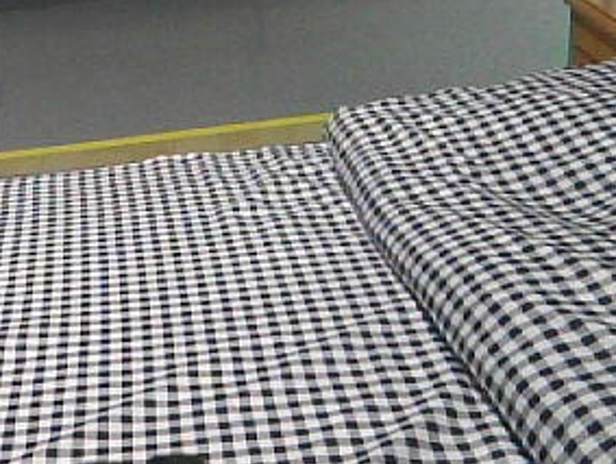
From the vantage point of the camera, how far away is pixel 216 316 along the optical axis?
42.36 inches

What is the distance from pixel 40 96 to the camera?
354.6cm

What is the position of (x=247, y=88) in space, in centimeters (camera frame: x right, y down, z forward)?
(-19.5, -46.1, 347.6)

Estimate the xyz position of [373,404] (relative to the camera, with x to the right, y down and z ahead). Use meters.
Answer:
(0.054, 0.145, 0.921)

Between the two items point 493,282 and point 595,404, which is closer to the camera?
point 595,404

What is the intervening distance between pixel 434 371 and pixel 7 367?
0.402 metres

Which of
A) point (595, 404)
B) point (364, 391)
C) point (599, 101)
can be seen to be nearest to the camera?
point (595, 404)

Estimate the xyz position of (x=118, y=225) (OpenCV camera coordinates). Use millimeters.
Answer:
(-230, -8, 1303)

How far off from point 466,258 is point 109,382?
13.52 inches

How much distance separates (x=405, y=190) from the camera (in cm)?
118.6

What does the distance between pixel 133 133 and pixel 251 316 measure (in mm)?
2178

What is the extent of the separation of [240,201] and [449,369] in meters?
0.468

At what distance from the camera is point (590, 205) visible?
1.132m

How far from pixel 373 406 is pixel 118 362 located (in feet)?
0.826

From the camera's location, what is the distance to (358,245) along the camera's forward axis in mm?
1193

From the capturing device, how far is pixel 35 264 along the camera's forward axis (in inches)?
48.05

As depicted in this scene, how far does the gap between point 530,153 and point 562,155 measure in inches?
1.41

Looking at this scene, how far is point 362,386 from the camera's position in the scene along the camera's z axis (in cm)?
94.6

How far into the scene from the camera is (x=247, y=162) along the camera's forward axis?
57.83 inches

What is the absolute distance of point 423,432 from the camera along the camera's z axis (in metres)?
0.874

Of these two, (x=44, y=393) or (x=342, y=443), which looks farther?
(x=44, y=393)

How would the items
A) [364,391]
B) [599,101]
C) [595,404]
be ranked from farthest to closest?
[599,101], [364,391], [595,404]
